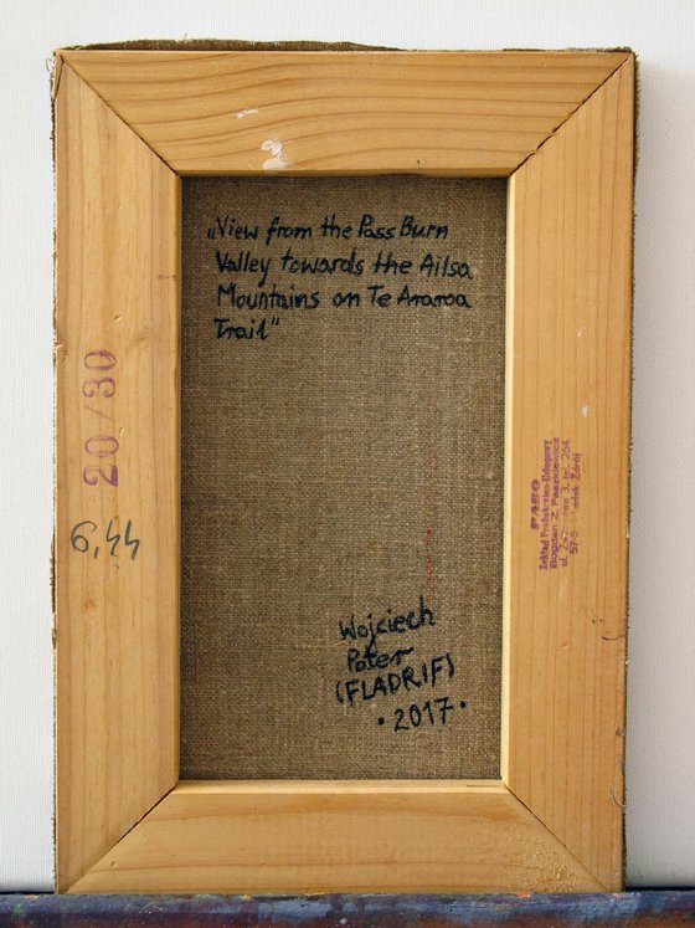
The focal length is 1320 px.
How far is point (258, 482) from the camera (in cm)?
48.3
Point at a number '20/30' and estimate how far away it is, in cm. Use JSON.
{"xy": [99, 440], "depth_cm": 47.4}
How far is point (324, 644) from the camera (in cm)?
48.4
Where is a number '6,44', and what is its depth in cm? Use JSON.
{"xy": [112, 538], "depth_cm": 47.5}
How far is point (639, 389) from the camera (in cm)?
49.3
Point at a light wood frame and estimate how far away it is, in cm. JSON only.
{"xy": [545, 398], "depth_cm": 47.4}
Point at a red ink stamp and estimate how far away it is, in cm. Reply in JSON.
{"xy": [556, 503], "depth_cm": 47.6}
